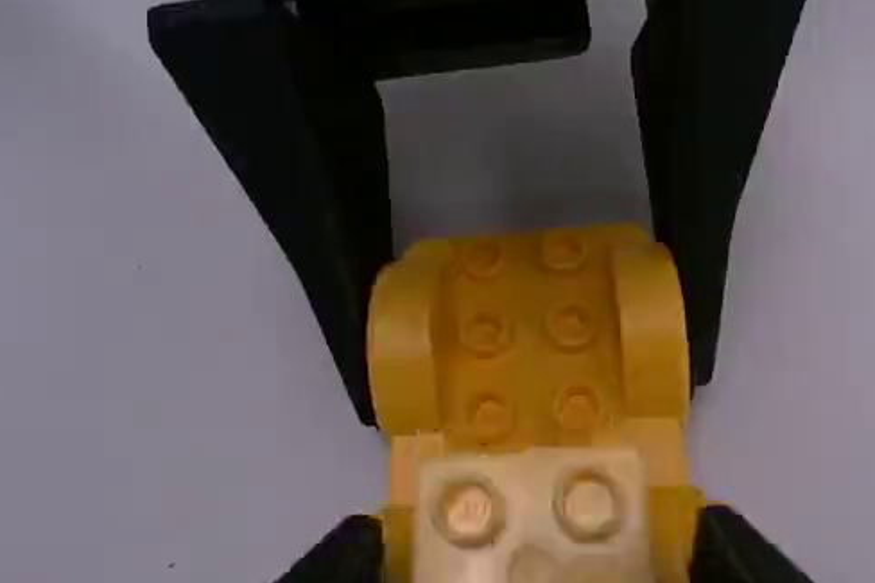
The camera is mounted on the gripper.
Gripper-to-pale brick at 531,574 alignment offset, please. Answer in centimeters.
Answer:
left by 0.1; down by 0.4
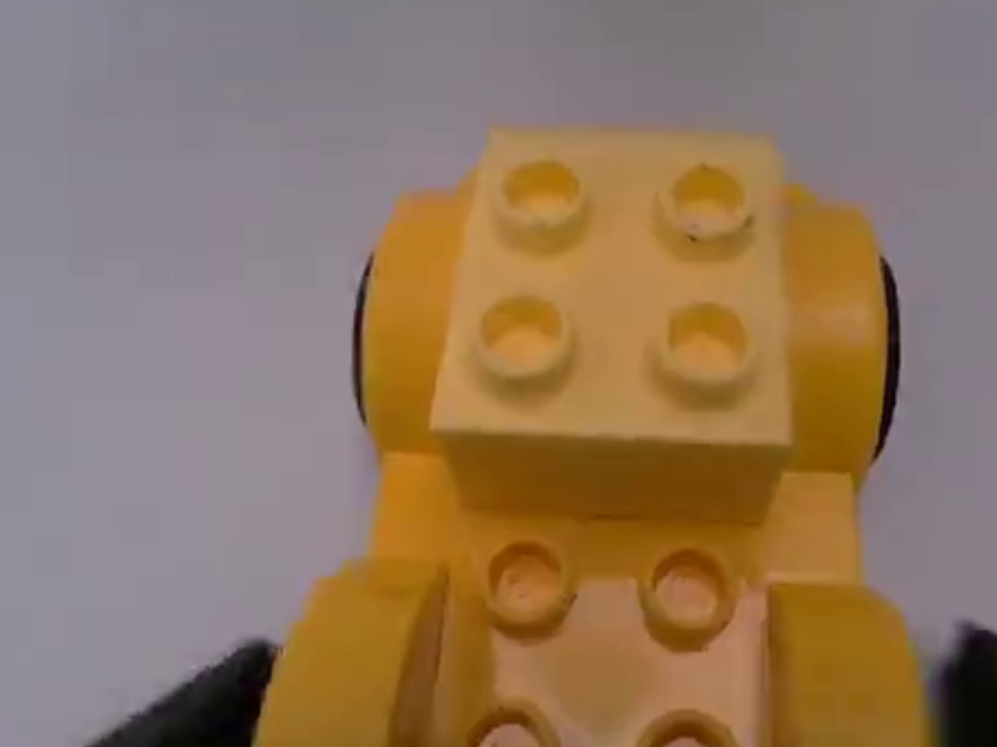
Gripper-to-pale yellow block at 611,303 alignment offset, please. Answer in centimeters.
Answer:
left by 0.1; up by 4.2
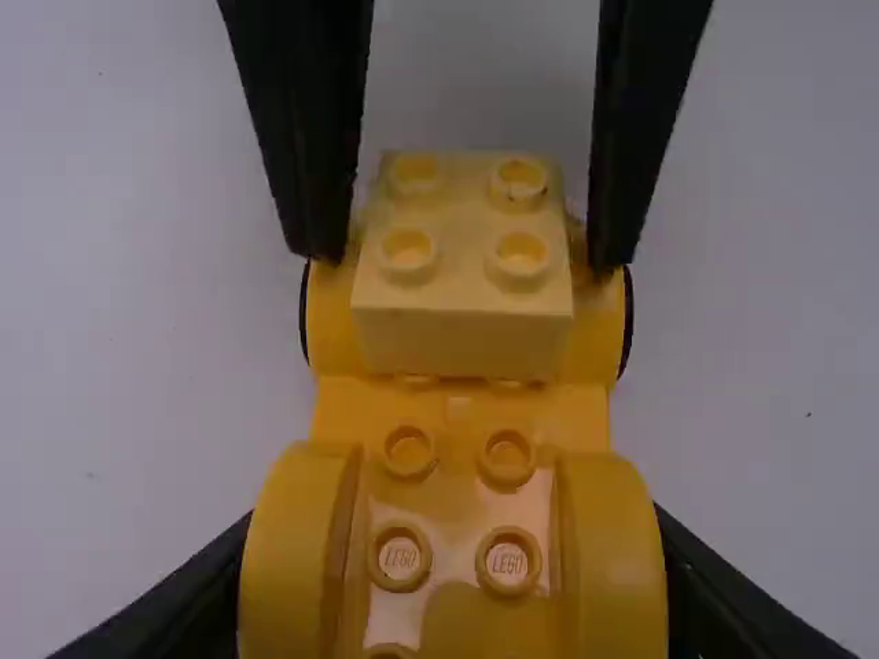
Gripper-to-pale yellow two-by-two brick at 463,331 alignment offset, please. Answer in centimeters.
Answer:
right by 0.1; up by 3.6
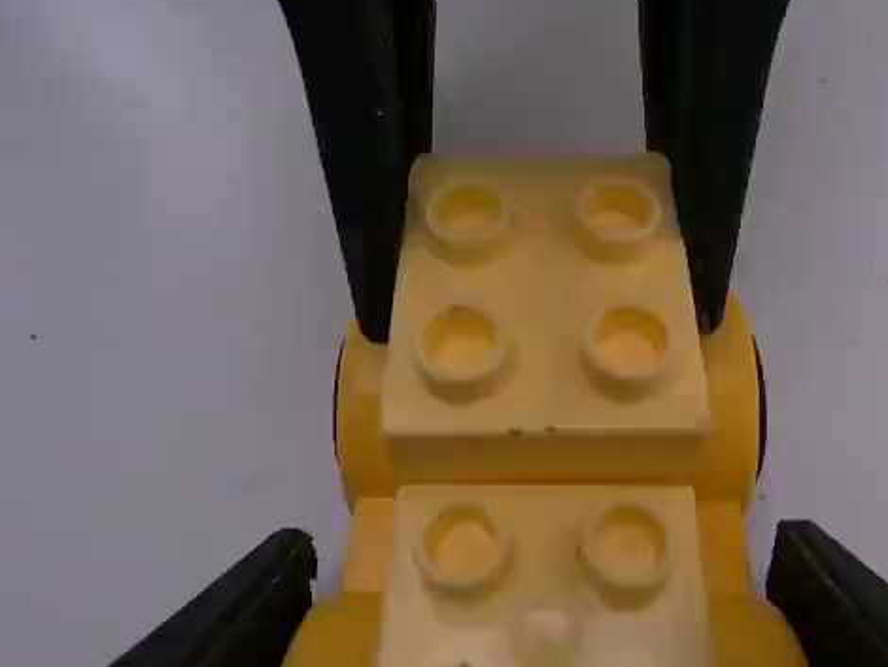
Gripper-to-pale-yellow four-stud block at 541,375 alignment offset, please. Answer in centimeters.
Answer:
left by 0.1; up by 3.1
